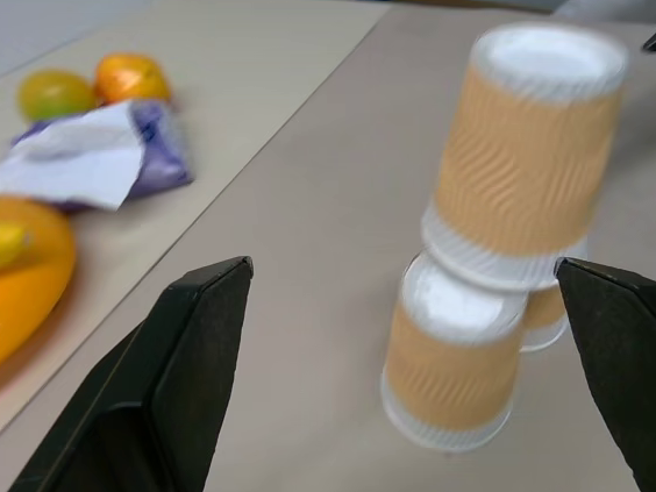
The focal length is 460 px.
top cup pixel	x=528, y=155
